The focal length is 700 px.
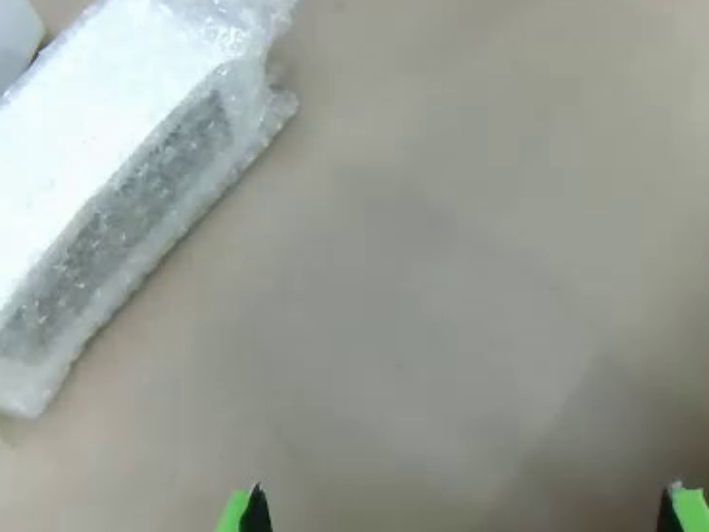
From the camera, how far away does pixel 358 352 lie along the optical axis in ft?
0.831

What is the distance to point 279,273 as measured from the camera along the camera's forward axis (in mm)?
260

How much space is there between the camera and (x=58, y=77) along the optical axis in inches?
7.66

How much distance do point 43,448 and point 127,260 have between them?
84 mm

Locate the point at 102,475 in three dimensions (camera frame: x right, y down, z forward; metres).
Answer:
(-0.096, 0.077, 0.243)

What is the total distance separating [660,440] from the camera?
0.245 meters

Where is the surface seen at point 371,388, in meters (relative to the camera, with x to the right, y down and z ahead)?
(0.006, 0.044, 0.250)

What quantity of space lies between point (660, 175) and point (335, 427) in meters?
0.166

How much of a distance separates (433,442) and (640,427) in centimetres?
8.1

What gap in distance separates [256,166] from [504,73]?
108 mm

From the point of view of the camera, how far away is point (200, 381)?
0.251 metres

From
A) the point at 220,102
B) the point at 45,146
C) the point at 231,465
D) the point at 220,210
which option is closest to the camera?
the point at 45,146

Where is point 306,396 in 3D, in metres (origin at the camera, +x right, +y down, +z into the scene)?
(-0.018, 0.047, 0.249)

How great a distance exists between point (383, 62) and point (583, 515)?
19.6 centimetres

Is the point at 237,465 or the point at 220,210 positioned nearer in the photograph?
the point at 237,465

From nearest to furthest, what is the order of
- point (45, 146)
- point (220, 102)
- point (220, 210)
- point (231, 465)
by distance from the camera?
point (45, 146)
point (220, 102)
point (231, 465)
point (220, 210)

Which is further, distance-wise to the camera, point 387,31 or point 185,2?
point 387,31

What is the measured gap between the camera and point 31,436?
0.807 feet

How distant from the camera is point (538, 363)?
25.2 cm

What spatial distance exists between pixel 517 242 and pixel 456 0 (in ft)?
0.365

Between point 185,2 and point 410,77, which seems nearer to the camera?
point 185,2

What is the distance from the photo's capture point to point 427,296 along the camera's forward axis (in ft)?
0.845

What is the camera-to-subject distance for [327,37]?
0.282 meters
